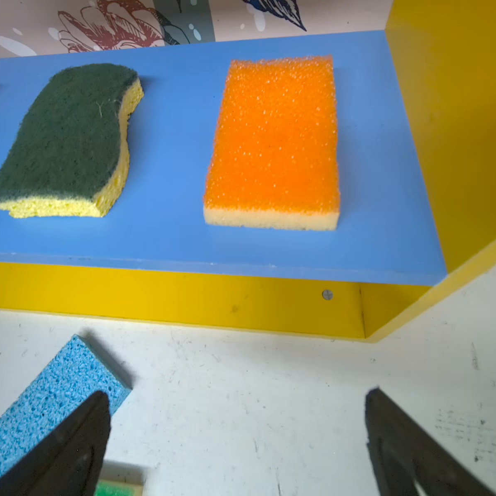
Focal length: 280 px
From the camera's view, does the blue sponge at (x=75, y=374) sit left or right of the gripper? Return JSON.
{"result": "left"}
Relative to the orange rectangular foam sponge at (x=273, y=171), which way is the grainy green sponge at (x=63, y=171) in the photo: right or left? Return JSON.
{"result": "left"}
Is the grainy green sponge at (x=63, y=171) farther from the camera than the blue sponge at (x=75, y=374)? Answer farther if so, closer if not. Return JSON.
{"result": "closer"}
If you start at the blue sponge at (x=75, y=374) and move toward the grainy green sponge at (x=63, y=171) in the picture, do you go down or up? Return JSON.
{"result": "up"}
If the gripper picked up the blue sponge at (x=75, y=374), would it bring it closer to the camera or farther from the camera to place it at the orange rectangular foam sponge at (x=273, y=171)? Return JSON.
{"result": "closer"}
